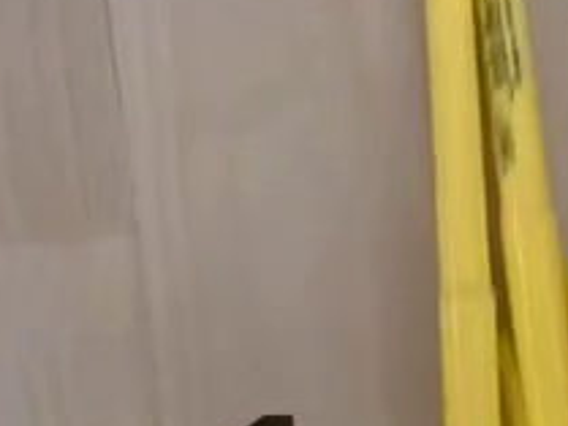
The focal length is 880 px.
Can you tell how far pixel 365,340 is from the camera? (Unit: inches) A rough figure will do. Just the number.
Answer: 7
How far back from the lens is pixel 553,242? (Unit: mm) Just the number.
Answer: 176
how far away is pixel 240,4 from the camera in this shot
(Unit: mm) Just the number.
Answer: 190
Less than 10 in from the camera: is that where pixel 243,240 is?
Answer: yes
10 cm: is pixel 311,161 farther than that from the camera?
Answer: yes
